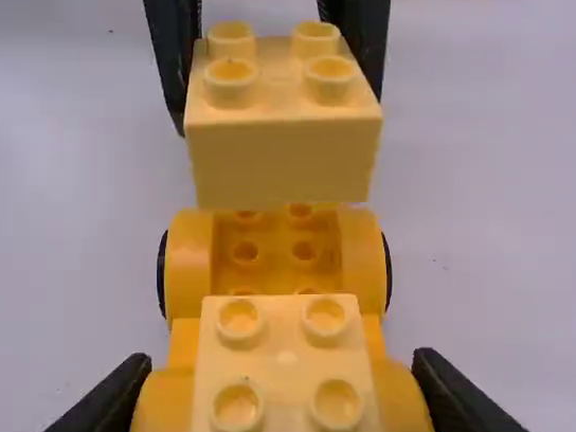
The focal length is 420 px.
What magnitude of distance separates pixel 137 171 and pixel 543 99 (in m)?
0.224

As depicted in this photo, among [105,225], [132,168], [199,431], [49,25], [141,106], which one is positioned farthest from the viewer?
[49,25]

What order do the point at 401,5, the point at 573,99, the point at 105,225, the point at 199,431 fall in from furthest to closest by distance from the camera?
1. the point at 401,5
2. the point at 573,99
3. the point at 105,225
4. the point at 199,431

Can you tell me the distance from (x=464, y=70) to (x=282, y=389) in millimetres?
247

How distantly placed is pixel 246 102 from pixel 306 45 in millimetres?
21

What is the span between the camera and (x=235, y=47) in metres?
0.080

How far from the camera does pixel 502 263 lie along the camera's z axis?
0.487 feet

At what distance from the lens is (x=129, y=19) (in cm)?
28.7

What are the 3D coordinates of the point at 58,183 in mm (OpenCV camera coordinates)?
(-92, -13, 166)

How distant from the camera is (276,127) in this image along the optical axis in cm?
6.9

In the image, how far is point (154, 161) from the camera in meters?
0.179

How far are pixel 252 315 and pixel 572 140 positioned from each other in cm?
20.4

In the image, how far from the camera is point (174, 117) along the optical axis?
83 millimetres

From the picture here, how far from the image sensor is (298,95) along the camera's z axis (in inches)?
2.86

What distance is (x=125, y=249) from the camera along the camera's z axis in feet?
0.471

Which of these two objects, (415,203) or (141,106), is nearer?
(415,203)

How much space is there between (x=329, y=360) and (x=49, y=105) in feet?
0.650

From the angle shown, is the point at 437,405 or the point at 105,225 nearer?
the point at 437,405

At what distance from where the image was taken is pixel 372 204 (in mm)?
166

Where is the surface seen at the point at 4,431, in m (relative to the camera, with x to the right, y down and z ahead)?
(-0.070, 0.054, 0.101)

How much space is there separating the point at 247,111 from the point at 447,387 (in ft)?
0.193

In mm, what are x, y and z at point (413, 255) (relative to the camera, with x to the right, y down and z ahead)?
(45, 14, 149)

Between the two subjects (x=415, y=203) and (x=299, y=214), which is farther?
(x=415, y=203)
